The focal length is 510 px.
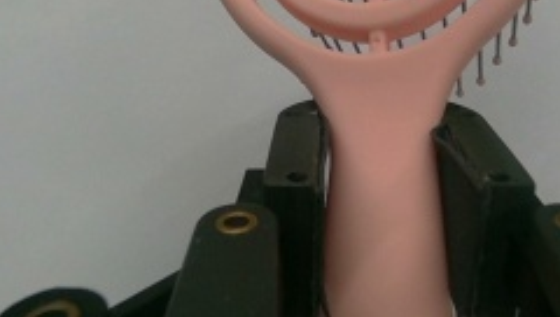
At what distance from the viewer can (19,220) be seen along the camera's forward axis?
21.1cm

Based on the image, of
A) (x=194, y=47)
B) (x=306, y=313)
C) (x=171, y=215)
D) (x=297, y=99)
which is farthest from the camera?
(x=194, y=47)

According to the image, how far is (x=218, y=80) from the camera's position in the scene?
9.27 inches

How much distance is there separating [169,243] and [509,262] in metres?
0.15

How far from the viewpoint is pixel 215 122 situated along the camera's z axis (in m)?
0.22

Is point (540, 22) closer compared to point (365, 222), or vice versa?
point (365, 222)

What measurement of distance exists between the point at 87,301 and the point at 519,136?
0.18 meters

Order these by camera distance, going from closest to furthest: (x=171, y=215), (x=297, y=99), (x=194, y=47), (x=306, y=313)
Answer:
(x=306, y=313)
(x=171, y=215)
(x=297, y=99)
(x=194, y=47)

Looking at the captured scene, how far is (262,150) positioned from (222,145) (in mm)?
17

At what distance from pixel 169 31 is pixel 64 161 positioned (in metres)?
0.08

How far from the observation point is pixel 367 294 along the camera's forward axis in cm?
7.7

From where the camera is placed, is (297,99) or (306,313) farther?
(297,99)

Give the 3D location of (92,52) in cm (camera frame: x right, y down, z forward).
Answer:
(-9.3, -5.3, 25.7)

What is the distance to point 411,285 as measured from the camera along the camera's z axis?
7.6 cm

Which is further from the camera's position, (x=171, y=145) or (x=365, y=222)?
(x=171, y=145)

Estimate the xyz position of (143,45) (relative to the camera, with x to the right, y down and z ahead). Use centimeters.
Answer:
(-6.7, -5.7, 25.5)

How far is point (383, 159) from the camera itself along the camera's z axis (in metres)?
0.08

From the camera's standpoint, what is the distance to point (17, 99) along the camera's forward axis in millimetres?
246

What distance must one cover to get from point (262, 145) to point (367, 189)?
135 millimetres

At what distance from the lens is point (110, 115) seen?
23.3 centimetres

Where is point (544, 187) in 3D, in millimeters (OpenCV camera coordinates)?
(100, 11, 184)

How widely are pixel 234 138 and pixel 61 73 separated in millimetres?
99

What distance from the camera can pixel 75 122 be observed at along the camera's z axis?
234 mm
